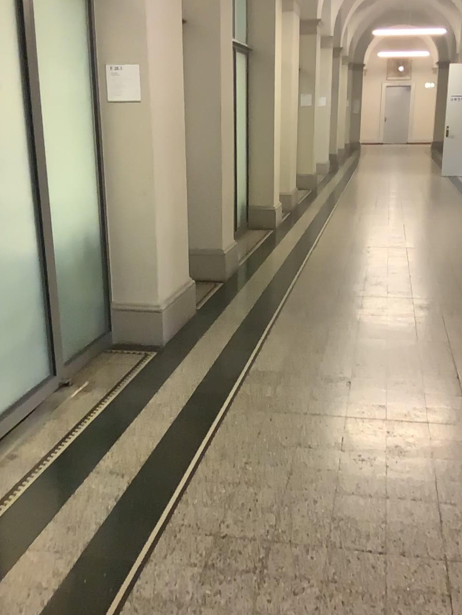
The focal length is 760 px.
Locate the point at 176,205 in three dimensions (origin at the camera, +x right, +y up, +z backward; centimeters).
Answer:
(-35, 67, -503)

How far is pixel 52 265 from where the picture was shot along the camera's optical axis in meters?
4.15

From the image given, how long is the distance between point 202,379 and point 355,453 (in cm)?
122

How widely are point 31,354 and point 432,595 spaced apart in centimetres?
241

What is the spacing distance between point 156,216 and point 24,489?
2.20m

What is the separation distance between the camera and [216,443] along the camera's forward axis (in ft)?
11.5

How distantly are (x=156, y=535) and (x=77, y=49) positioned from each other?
10.2 ft

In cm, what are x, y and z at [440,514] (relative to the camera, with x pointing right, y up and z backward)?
(80, -79, -284)

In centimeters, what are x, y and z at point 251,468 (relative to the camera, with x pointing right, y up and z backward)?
(9, -70, -326)

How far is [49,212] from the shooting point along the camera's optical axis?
4.10 metres

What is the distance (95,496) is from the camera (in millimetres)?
3015

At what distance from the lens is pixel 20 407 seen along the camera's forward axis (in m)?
3.77

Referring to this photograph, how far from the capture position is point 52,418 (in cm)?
383

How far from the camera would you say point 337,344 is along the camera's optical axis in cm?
492

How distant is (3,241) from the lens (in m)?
3.60

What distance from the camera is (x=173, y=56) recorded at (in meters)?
4.69
